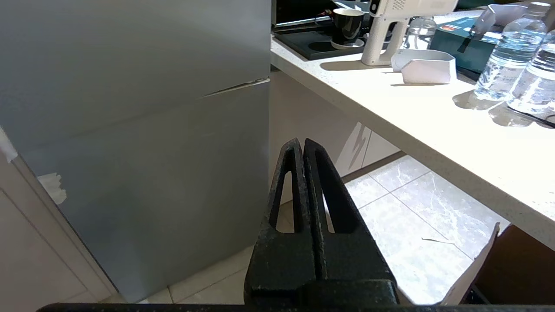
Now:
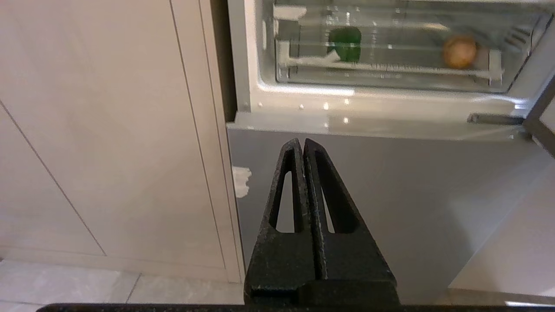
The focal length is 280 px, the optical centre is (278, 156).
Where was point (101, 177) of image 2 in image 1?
out of view
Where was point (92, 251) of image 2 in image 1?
out of view
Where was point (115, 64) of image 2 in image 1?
out of view
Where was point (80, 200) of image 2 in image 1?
out of view
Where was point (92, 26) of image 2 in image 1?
out of view
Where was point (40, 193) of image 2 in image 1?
out of view
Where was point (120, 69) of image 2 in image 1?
out of view
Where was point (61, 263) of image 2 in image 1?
out of view
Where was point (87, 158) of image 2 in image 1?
out of view
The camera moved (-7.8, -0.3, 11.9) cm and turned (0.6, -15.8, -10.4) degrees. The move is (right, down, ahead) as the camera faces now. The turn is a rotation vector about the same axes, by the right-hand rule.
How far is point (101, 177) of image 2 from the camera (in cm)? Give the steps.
Same point in image 1: out of view, so can't triangulate
Depth: about 78.1 cm
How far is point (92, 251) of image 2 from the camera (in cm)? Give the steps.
Same point in image 1: out of view, so can't triangulate
Depth: about 104.6 cm
